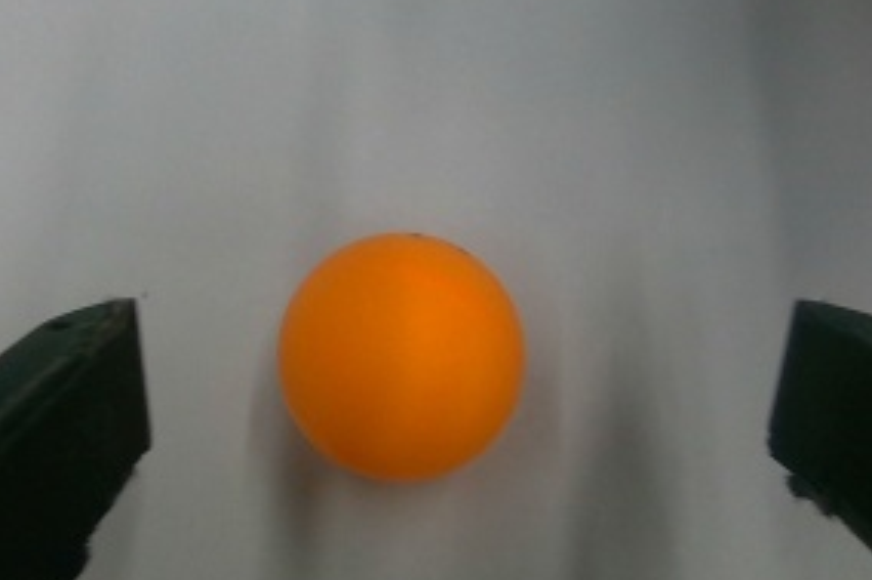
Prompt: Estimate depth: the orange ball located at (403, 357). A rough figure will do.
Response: It's 4 inches away.

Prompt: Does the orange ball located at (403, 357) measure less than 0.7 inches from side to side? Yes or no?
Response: no

